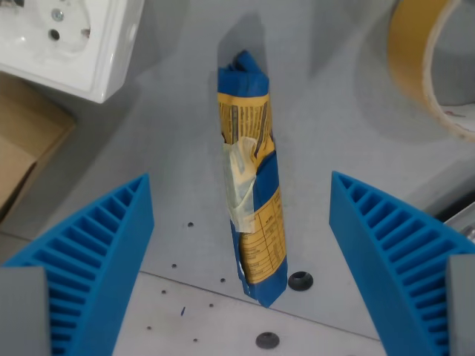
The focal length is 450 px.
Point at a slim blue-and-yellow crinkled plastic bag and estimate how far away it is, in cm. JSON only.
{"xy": [251, 172], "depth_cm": 24.5}
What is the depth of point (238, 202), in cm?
24.9
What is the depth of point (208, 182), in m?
0.283
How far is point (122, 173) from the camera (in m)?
0.279
